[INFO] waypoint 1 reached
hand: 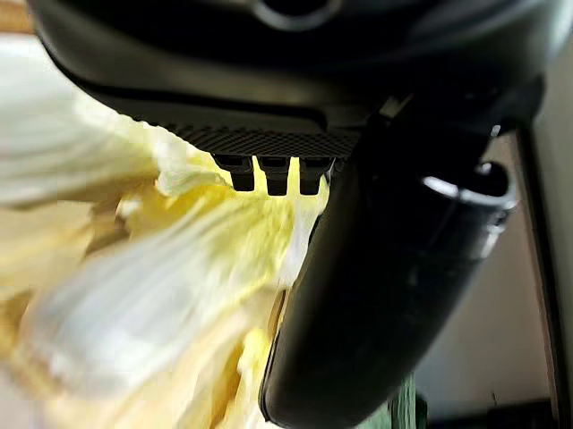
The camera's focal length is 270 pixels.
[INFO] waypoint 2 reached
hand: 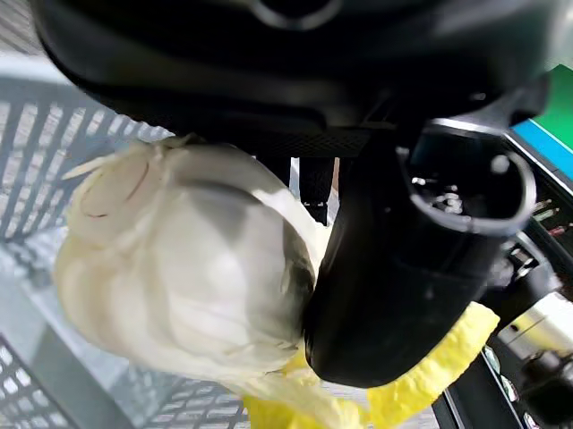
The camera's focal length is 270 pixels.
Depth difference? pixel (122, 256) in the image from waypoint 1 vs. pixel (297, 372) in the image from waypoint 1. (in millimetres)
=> 69 millimeters
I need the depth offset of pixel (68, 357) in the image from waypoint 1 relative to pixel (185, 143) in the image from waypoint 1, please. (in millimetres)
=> -61 millimeters
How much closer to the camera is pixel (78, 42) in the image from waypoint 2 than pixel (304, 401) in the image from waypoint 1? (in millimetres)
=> 27 millimeters
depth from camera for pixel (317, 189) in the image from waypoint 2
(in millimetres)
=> 150 millimeters
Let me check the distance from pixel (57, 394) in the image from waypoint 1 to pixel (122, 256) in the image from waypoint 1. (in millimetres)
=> 61 millimeters
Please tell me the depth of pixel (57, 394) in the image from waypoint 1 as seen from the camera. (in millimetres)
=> 107 millimeters
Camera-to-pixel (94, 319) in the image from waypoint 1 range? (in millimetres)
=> 118 millimeters
